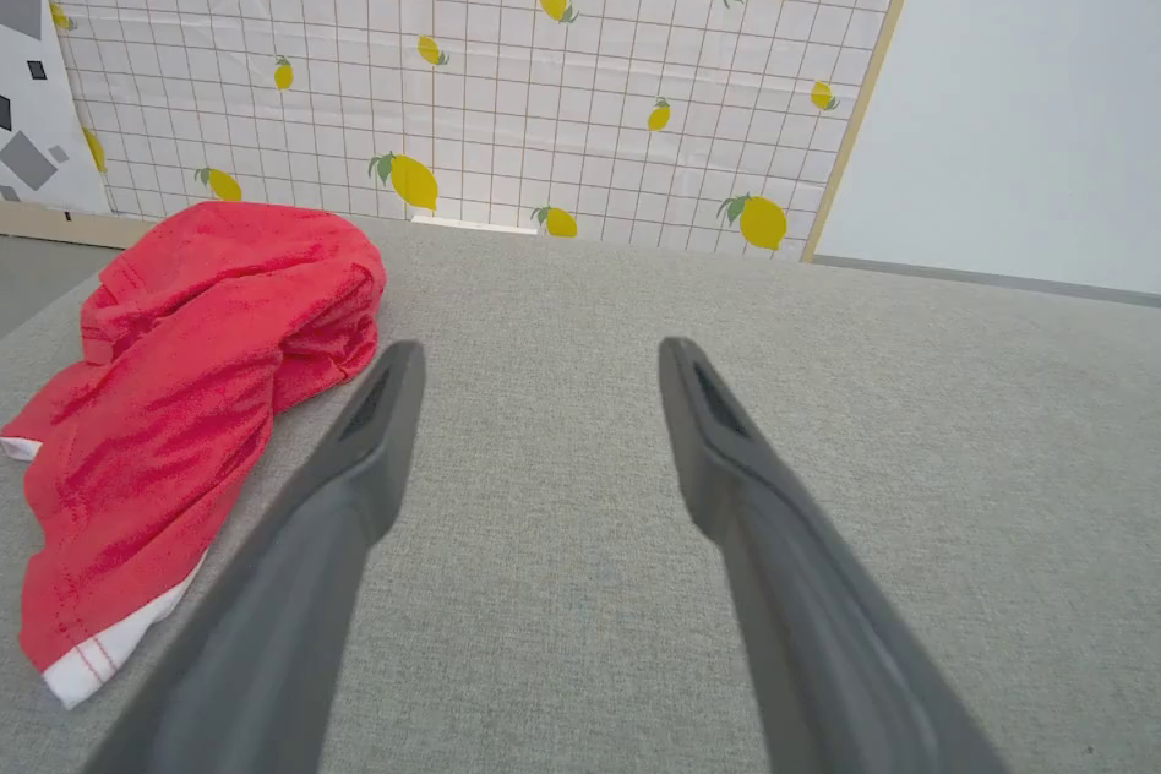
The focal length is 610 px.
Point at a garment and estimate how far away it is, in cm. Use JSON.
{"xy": [228, 317], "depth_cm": 27.7}
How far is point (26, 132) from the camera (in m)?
1.058
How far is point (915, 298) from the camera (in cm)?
46.5
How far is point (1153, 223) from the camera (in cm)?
111.2
